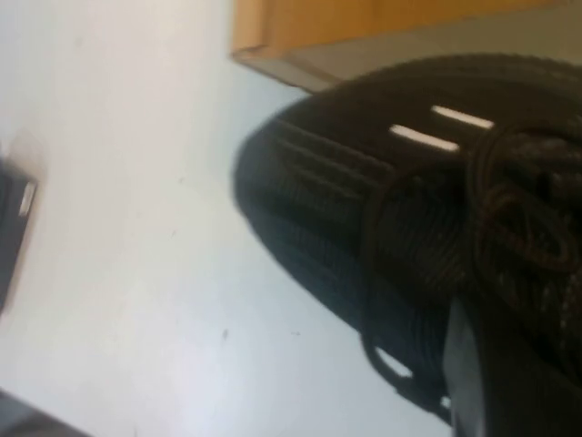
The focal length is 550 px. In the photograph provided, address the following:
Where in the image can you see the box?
[363, 24]

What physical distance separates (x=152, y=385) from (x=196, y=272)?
0.381 feet

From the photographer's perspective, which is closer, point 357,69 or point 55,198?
point 357,69

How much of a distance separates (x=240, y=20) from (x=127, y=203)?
316 millimetres

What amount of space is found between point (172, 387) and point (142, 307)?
0.09 meters

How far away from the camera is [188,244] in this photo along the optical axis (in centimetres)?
50.9

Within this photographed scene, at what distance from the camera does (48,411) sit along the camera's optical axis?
0.62 m

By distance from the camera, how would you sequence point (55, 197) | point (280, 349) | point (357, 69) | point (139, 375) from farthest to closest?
point (55, 197)
point (139, 375)
point (280, 349)
point (357, 69)

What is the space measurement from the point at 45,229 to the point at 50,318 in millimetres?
112

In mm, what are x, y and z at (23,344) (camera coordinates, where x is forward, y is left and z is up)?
(680, 320, -148)

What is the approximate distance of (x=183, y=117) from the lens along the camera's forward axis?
0.54 meters

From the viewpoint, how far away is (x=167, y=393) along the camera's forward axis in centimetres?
49.7

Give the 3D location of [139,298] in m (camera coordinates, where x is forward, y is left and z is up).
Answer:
(0.544, 0.142, -0.073)

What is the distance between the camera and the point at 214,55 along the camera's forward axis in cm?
51.8

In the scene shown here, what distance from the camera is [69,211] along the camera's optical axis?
0.65 metres

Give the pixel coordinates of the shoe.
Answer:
(363,192)

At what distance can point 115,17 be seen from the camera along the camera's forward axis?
0.64 m

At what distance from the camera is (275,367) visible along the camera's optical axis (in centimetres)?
42.4

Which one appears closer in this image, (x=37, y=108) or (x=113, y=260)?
(x=113, y=260)
